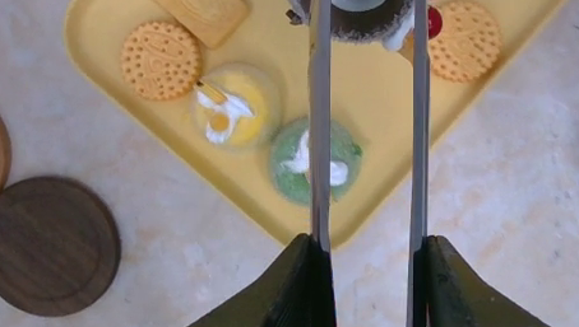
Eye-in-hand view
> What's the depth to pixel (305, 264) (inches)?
4.8in
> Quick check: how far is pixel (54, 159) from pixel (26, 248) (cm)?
5.9cm
